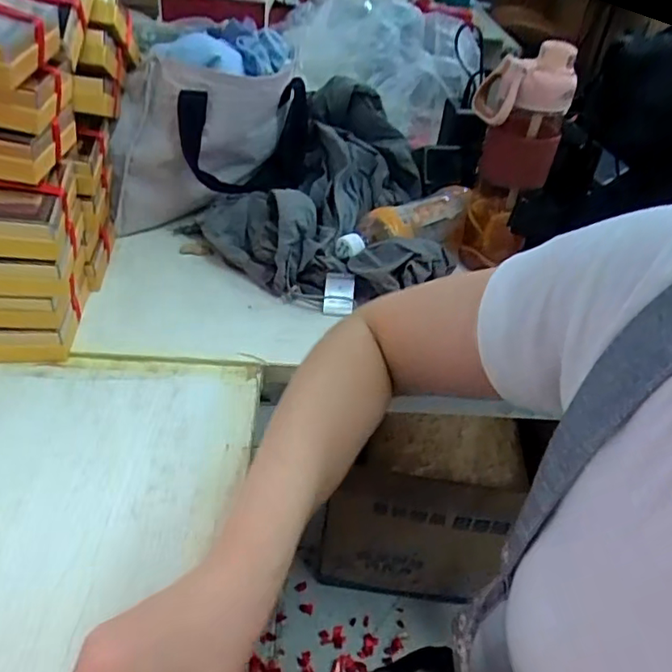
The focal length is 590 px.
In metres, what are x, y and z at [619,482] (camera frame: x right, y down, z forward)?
(0.122, 0.063, 0.254)

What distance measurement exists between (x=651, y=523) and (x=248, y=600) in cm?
18.8

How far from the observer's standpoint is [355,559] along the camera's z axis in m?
1.06

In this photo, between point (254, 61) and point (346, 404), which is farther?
point (254, 61)

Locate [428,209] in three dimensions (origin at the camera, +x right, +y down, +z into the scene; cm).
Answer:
(10.8, -14.8, 68.8)

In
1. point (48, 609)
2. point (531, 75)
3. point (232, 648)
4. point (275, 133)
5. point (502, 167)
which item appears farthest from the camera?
point (275, 133)

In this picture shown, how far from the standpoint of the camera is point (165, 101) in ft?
2.08

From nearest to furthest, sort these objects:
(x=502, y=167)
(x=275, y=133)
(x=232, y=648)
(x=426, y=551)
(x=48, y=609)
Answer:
(x=232, y=648), (x=48, y=609), (x=502, y=167), (x=275, y=133), (x=426, y=551)

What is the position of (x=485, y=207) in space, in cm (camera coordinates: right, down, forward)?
(17.4, -15.0, 68.4)

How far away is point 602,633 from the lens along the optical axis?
0.25 m

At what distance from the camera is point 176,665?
0.863 feet

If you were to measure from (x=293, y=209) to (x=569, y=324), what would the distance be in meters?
0.39

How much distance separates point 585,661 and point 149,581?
0.27 m

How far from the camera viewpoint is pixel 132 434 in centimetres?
46.9

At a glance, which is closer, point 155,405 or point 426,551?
point 155,405

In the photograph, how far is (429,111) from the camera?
35.18 inches

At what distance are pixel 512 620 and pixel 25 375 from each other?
1.415ft

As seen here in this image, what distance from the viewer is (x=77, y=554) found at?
1.291 feet

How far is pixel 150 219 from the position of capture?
0.70 meters

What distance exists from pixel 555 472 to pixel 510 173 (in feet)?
1.46

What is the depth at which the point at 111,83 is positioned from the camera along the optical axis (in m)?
0.60

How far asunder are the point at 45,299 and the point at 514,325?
37.8 centimetres
